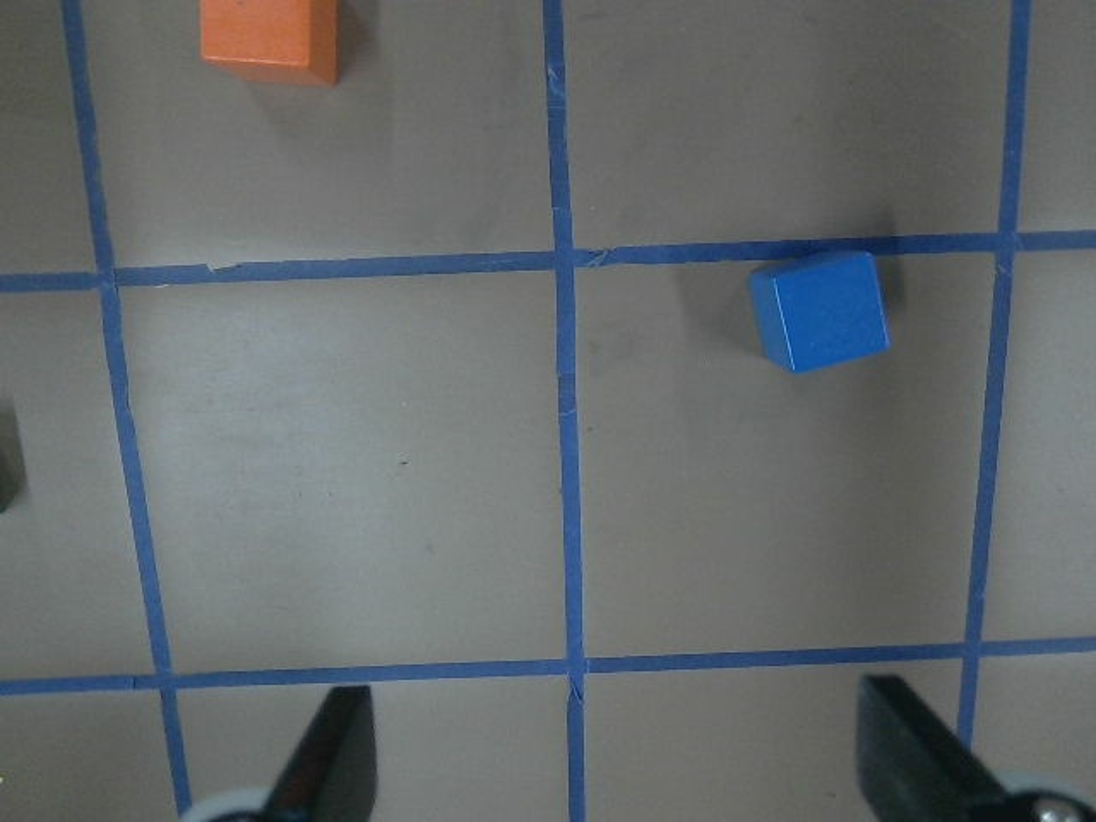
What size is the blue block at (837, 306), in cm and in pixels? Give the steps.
True span ≈ 6.1 cm
Edges: (759, 326), (881, 295)
Span in the image = √((881 − 759)² + (326 − 295)²) = 126 px
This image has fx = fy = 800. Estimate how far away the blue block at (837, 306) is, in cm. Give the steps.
Depth = focal length × true span ÷ span in the image = 800 × 6.1 ÷ 126 = 38.7 cm
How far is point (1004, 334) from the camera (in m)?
0.437
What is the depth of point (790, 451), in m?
0.450
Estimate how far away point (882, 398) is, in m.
0.444
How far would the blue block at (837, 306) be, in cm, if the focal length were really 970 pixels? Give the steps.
Depth = focal length × true span ÷ span in the image = 970 × 6.1 ÷ 126 = 47.0 cm
